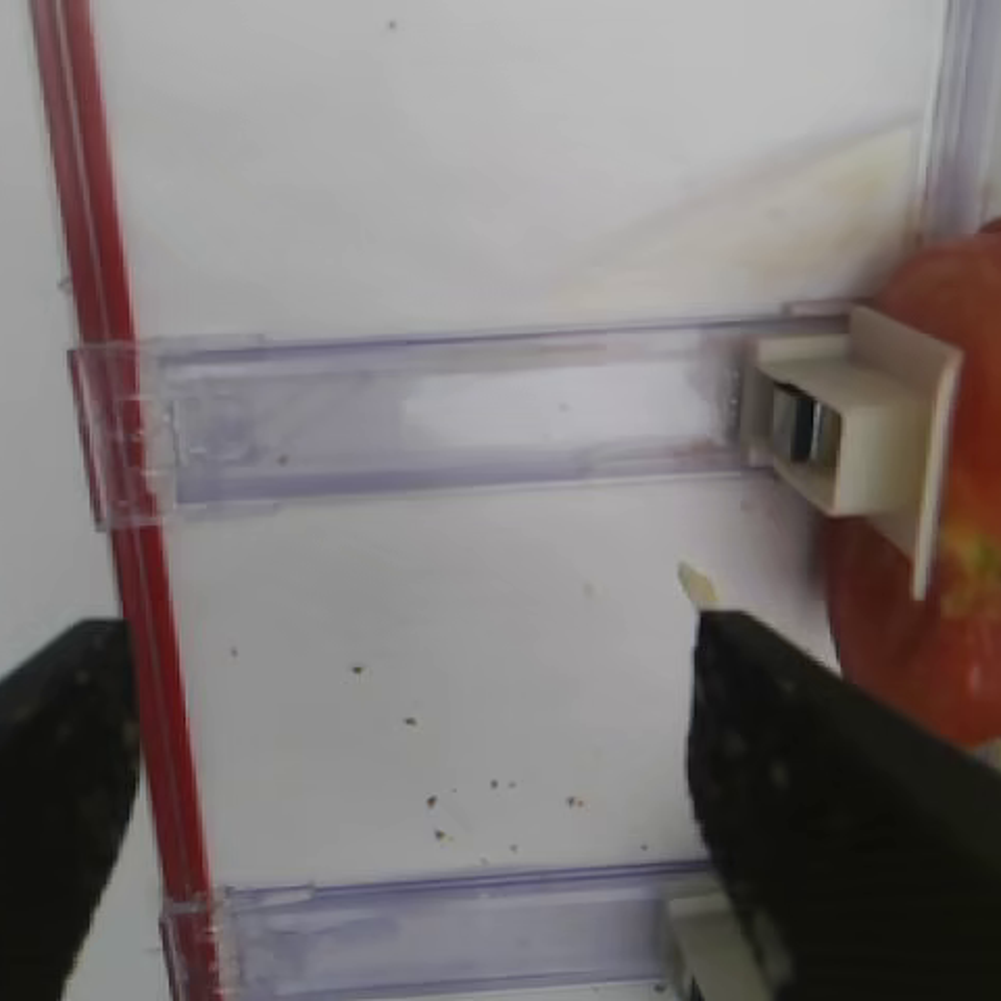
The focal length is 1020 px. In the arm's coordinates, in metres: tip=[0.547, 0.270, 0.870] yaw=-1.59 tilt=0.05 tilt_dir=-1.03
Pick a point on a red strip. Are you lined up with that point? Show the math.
Red strip: pixel (65, 46)
Going straight down, the gripper lands at: (388, 426)
Offset right in the picture ≈ -0.057 m
Offset up in the picture ≈ 0.073 m
Picture right, in the arm's axes = (cos(yaw), sin(yaw)) = (cos(-1.59), sin(-1.59)) = (-0.019, -1.000)
Picture up, in the arm's axes = (-sin(yaw), cos(yaw)) = (1.000, -0.019)
Move = offset right × picture right + offset up × picture up = -0.057 × (-0.019, -1.000) + 0.073 × (1.000, -0.019) = (0.074, 0.056) m
Goal = tip + move = (0.547, 0.270) + (0.074, 0.056) = (0.621, 0.326) m
Distance to move = √(0.074² + 0.056²) = 0.093 m
Lined up (within 0.02 m)? 0.093 ≥ 0.02, so no
